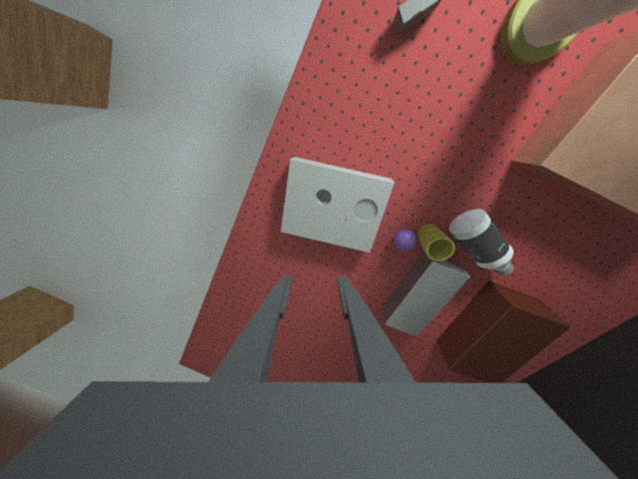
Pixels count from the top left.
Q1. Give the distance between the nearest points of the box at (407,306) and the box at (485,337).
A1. Around 7.9 cm.

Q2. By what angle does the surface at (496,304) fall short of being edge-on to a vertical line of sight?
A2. Around 0 degrees.

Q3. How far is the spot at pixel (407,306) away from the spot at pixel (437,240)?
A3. Around 14.9 cm.

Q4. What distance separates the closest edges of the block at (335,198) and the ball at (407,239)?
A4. Around 3.9 cm.

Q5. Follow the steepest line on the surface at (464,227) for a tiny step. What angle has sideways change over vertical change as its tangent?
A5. Around 1 degree.

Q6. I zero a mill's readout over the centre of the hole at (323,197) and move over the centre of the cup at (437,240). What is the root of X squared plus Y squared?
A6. Around 22.0 cm.

